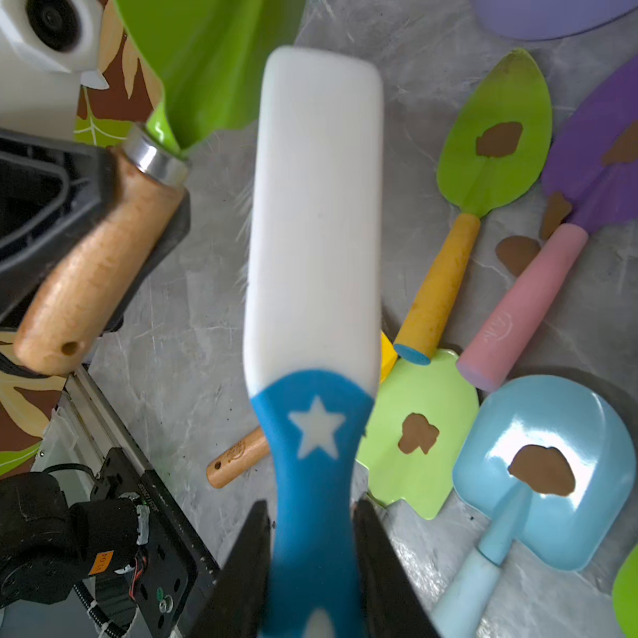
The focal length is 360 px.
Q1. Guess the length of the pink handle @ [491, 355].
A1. 10.4 cm

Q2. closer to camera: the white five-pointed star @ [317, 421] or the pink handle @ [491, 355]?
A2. The white five-pointed star

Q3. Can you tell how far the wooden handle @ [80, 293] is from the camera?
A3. 11.3 cm

